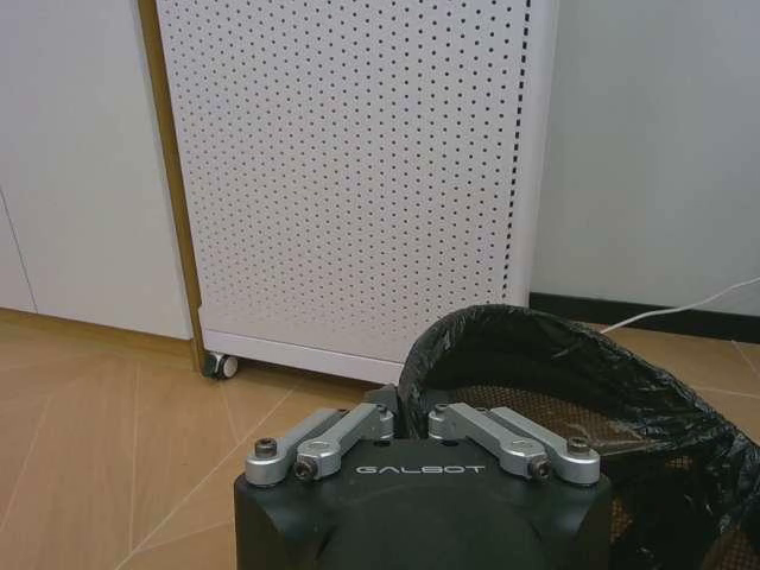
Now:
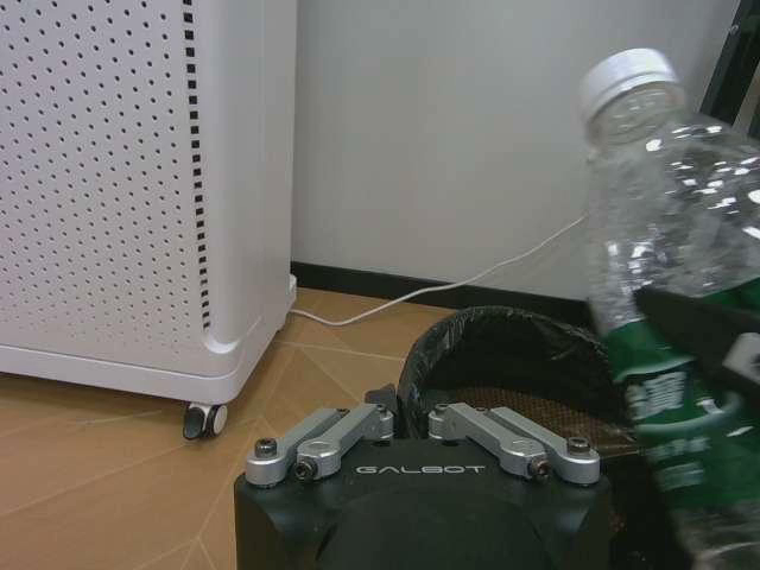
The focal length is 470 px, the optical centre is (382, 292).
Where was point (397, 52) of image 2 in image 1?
[620, 92]
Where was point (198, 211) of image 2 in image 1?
[507, 237]
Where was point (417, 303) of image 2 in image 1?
[636, 328]
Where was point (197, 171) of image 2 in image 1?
[510, 204]
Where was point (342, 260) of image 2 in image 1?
[557, 287]
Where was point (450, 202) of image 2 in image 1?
[674, 227]
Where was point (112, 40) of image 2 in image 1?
[458, 109]
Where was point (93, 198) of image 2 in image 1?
[421, 230]
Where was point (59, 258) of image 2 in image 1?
[385, 279]
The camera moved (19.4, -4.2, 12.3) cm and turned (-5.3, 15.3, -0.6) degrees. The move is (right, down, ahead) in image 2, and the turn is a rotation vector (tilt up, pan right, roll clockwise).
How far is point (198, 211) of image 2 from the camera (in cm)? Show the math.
Match in image 1: (507, 237)
Lens distortion: small
Corrected for the turn = (507, 237) rotated by (5.3, -15.3, 0.6) degrees = (380, 195)
Parallax in x = 380 - 198 = 182 px
Pixels from centre = 380 - 382 = -2 px
Depth = (focal length * move right - pixels from centre * move ahead) / parallax = (470 * 19.4 - (-2) * 12.3) / 182 = (9118 - (-24.6)) / 182 = 9142.6 / 182 = 50.2 cm
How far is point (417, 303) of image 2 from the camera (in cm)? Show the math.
Match in image 1: (636, 328)
Lens distortion: small
Corrected for the turn = (636, 328) rotated by (5.3, -15.3, 0.6) degrees = (491, 285)
Parallax in x = 491 - 417 = 74 px
Pixels from centre = 491 - 382 = 109 px
Depth = (focal length * move right - pixels from centre * move ahead) / parallax = (470 * 19.4 - 109 * 12.3) / 74 = (9118 - 1340.7) / 74 = 7777.3 / 74 = 105.1 cm
